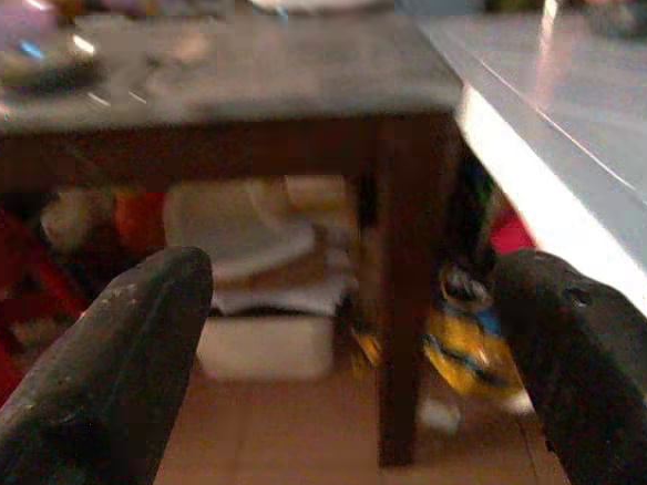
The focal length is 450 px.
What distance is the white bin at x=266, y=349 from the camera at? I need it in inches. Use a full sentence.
The white bin at x=266, y=349 is at a depth of 38.0 inches.
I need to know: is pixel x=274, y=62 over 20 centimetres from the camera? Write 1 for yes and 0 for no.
1
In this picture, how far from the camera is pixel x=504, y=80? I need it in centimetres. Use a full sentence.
Looking through the camera, pixel x=504, y=80 is about 37.8 centimetres away.
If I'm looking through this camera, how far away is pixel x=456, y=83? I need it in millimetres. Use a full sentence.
In camera coordinates, pixel x=456, y=83 has a depth of 384 millimetres.
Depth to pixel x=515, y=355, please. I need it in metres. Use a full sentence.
In camera coordinates, pixel x=515, y=355 has a depth of 0.092 metres.
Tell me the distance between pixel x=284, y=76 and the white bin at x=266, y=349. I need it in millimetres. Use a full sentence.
Between pixel x=284, y=76 and the white bin at x=266, y=349, the distance is 656 millimetres.
